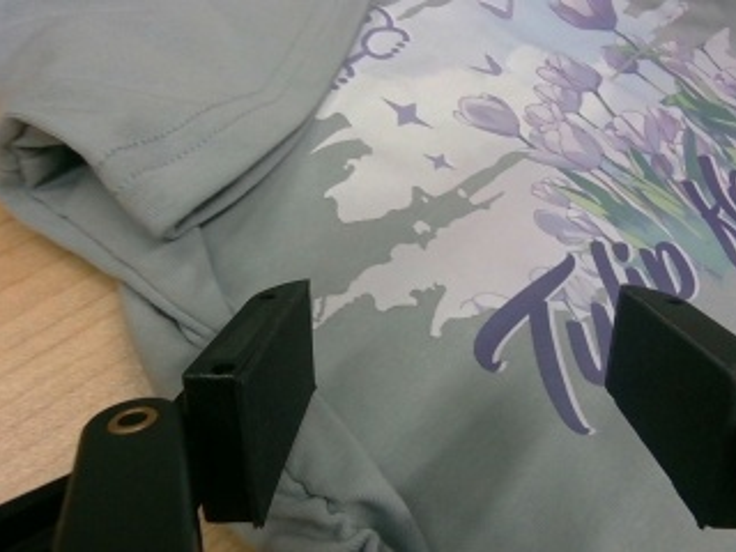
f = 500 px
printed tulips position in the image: (580, 127)
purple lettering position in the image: (675, 272)
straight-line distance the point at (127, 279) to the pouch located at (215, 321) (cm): no pouch visible
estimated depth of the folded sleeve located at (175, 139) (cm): 13.0
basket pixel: no basket in view
